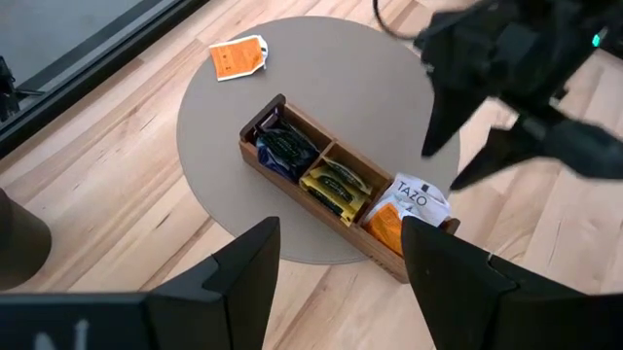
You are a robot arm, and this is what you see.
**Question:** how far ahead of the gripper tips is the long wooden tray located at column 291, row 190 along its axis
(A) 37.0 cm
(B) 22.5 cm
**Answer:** B

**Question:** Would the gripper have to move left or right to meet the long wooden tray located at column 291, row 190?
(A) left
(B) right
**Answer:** A

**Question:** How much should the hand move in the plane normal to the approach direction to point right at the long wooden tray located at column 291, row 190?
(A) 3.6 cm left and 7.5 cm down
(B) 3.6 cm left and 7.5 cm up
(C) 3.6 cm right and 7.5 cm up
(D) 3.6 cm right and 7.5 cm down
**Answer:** A

